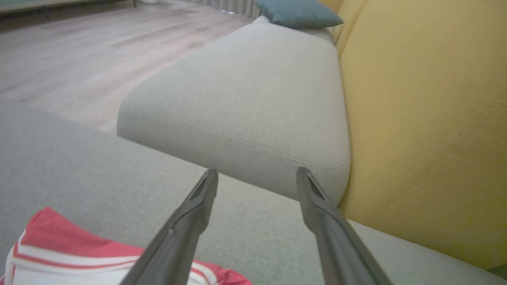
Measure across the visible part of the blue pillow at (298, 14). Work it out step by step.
Actual size ≈ 47.4 cm
Edge pixels: (262, 14), (336, 14)
Apparent size = 336 - 262 = 74 px
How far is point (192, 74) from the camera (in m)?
0.503
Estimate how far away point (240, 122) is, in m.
0.412
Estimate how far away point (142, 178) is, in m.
0.254
